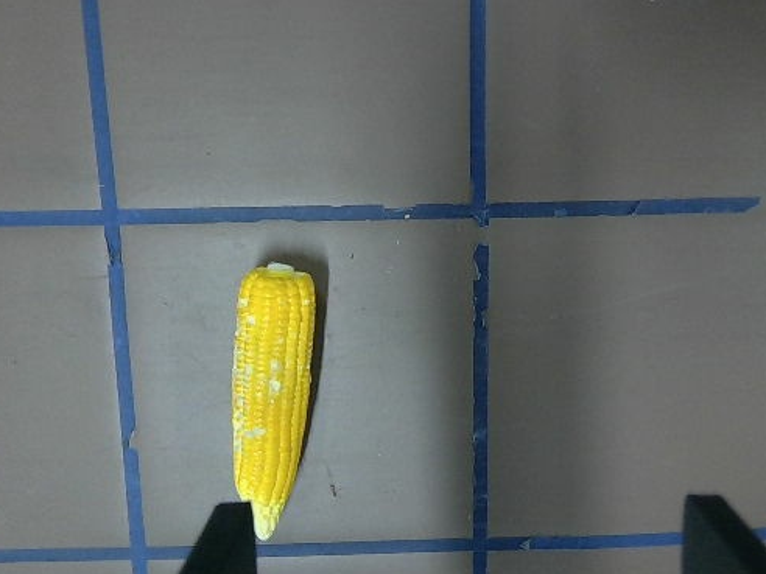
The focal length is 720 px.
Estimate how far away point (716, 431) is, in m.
0.503
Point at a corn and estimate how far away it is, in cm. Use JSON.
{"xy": [276, 302], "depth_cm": 43.1}
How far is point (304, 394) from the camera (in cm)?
45.4
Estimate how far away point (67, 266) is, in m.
0.470
